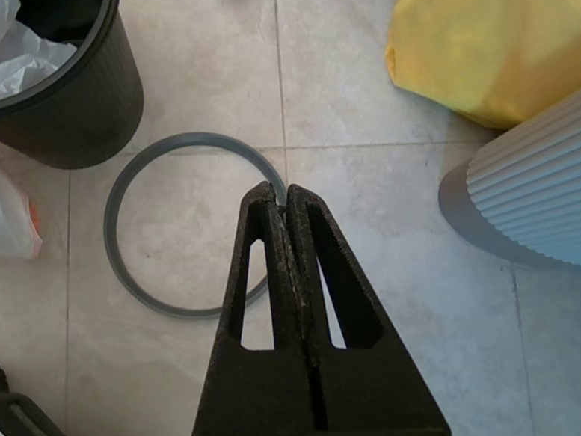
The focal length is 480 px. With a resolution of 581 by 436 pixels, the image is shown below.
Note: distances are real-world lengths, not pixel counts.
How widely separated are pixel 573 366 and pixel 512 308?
10.9cm

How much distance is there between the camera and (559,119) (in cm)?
44.1

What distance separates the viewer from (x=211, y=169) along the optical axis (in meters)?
0.646

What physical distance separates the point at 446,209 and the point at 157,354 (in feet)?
1.392

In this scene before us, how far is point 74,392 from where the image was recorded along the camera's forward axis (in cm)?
58.8

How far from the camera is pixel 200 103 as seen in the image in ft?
2.152

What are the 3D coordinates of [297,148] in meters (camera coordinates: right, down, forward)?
(0.009, -0.095, 0.662)

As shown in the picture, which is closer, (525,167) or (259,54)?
(525,167)

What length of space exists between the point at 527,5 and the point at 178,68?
1.396 feet

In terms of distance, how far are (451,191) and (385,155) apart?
0.328ft

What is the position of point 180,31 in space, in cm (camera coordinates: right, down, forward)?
(-15.6, -26.4, 66.5)

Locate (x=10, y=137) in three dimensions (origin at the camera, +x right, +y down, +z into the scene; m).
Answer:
(-0.283, -0.082, 0.460)

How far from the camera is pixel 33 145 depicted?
49.2 cm

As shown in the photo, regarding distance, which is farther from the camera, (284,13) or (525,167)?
(284,13)

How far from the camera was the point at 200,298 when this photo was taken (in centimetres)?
62.3

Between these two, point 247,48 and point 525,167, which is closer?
point 525,167

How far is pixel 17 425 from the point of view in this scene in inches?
14.97

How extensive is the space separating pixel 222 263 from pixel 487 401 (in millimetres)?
393

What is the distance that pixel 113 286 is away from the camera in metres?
0.611

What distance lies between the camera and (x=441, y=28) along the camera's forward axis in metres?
0.586

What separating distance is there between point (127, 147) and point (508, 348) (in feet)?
1.901
